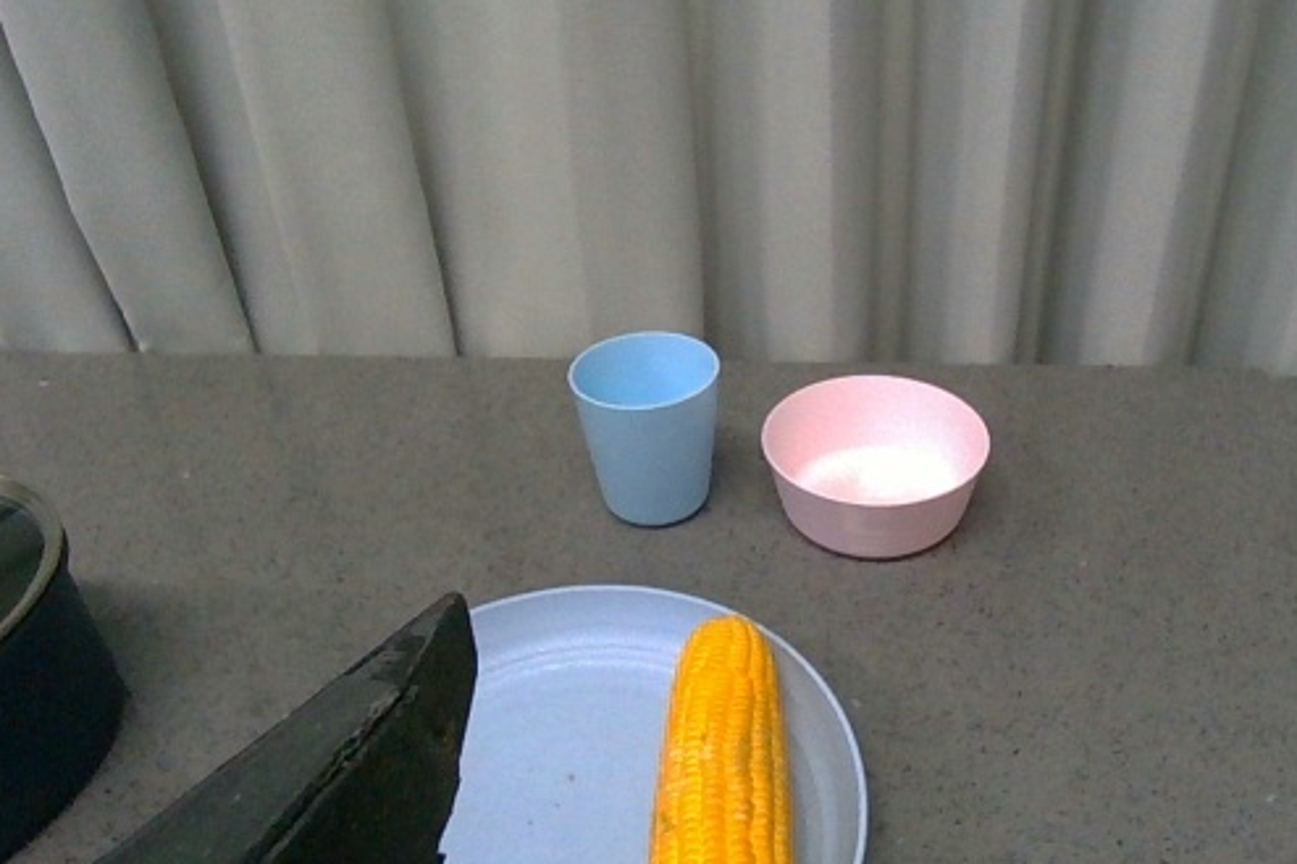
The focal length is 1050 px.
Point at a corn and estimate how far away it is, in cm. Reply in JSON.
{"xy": [723, 857], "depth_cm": 32.8}
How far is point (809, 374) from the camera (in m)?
0.70
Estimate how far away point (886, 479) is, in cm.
58.6
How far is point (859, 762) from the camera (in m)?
0.39
